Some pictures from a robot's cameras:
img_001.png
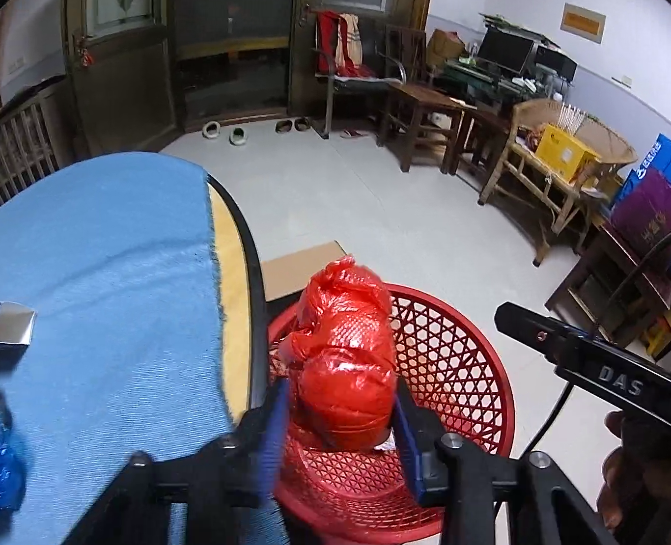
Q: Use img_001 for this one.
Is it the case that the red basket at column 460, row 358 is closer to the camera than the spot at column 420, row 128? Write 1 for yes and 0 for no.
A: 1
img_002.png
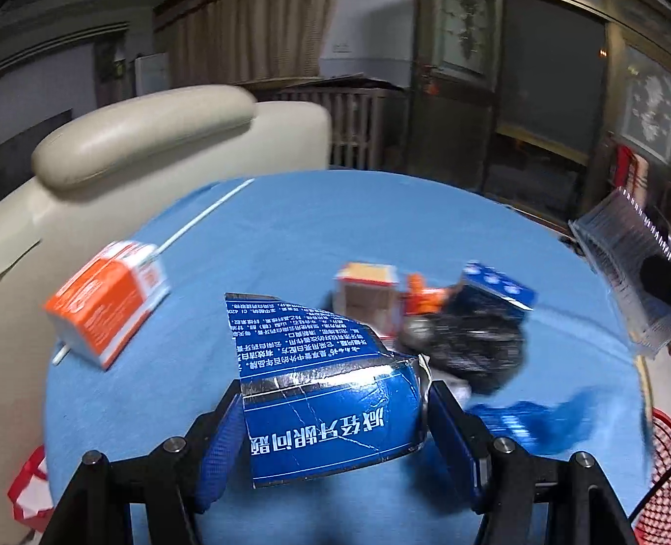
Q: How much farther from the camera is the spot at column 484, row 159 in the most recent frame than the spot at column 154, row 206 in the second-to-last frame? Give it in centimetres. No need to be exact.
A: 184 centimetres.
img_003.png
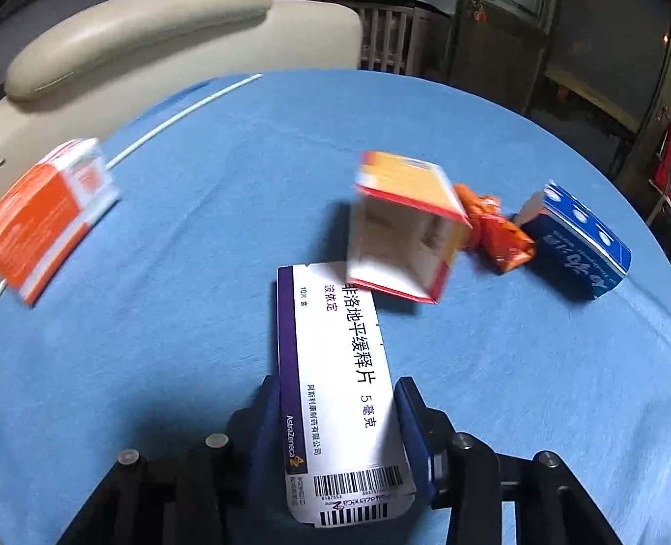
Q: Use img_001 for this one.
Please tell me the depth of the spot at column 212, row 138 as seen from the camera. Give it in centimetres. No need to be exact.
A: 196 centimetres.
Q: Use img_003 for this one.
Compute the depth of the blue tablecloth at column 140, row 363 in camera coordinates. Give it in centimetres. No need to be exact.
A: 13 centimetres.
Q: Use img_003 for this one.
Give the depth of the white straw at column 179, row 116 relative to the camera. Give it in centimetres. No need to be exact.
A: 35 centimetres.
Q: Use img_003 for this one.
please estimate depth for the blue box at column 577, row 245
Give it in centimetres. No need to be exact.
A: 15 centimetres.
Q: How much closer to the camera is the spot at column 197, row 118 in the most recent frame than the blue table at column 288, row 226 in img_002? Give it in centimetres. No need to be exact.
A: 12 centimetres.
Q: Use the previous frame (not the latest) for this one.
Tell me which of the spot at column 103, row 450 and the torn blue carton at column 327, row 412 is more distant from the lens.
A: The spot at column 103, row 450.
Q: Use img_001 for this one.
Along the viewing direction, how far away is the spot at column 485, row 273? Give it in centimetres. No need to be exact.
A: 119 centimetres.
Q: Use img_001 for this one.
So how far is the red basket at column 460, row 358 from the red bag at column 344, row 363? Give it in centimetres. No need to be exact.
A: 24 centimetres.
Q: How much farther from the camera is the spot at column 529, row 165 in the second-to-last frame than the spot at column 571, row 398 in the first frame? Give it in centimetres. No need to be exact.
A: 138 centimetres.
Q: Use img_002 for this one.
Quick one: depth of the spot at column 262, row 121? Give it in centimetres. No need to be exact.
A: 69 centimetres.
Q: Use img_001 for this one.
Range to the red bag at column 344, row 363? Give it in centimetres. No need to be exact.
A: 10 centimetres.
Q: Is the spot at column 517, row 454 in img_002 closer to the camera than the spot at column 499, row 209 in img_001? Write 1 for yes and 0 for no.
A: 1
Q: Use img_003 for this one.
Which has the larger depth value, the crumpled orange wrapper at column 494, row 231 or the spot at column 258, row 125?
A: The spot at column 258, row 125.
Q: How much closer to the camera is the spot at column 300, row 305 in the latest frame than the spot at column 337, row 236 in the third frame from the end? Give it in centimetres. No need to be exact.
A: 112 centimetres.
